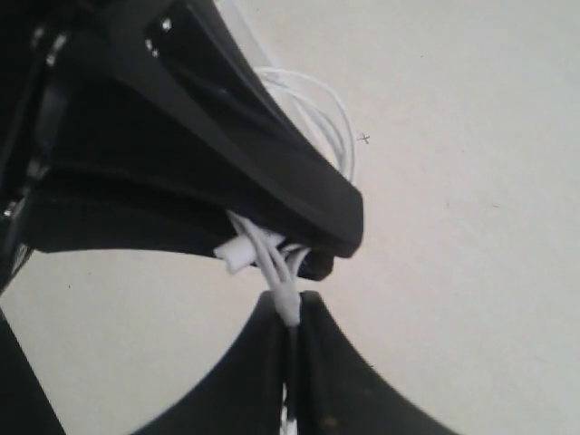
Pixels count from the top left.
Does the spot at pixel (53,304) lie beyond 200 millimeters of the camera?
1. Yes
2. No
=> 1
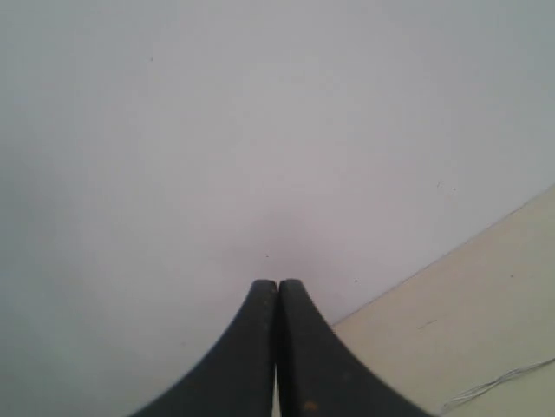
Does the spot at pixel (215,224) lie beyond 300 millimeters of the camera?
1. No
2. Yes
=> 2
